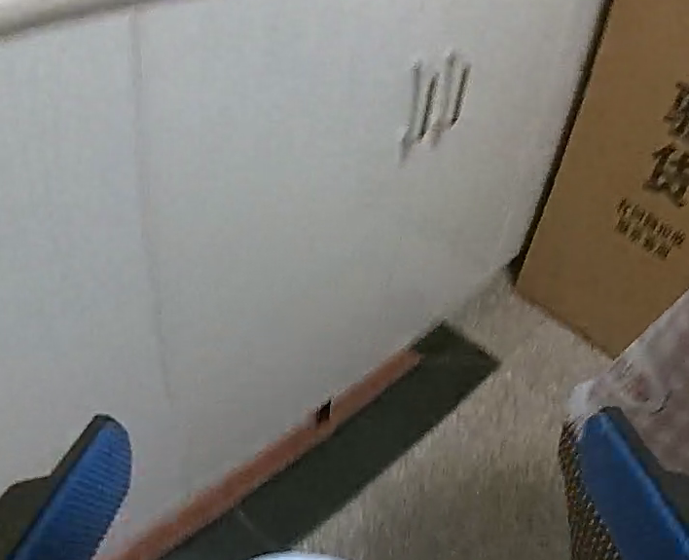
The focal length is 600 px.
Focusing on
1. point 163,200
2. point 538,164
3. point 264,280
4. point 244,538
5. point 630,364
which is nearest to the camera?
point 630,364

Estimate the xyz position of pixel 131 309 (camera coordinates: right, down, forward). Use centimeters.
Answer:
(-19.8, 2.8, 53.4)

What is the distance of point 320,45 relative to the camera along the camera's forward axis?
52.2 cm

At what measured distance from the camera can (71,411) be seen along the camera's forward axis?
54.1cm

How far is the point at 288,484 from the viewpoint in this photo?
3.078ft

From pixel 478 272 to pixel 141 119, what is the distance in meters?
0.86

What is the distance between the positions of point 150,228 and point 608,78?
0.88 m

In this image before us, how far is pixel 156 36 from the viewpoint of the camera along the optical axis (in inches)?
15.54

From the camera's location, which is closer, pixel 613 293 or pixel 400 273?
pixel 400 273

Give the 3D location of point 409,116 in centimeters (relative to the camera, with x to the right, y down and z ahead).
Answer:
(7.7, -19.4, 69.4)

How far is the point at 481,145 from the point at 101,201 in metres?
0.61

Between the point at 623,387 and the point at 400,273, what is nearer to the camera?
the point at 623,387

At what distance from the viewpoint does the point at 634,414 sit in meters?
0.43

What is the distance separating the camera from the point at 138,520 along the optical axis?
29.49 inches

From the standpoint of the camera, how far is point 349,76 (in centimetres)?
57.5

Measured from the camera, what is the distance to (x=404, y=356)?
1175mm

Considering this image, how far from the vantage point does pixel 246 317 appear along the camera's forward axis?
0.68 m

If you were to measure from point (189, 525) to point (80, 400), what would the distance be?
1.296ft

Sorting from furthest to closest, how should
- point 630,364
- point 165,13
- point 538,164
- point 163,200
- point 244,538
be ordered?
point 538,164
point 244,538
point 163,200
point 630,364
point 165,13

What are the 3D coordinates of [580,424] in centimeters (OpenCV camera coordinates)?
(21.6, 13.4, 51.2)

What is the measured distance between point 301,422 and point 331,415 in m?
0.08

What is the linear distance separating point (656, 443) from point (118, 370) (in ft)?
1.63

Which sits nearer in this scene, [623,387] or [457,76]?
[623,387]
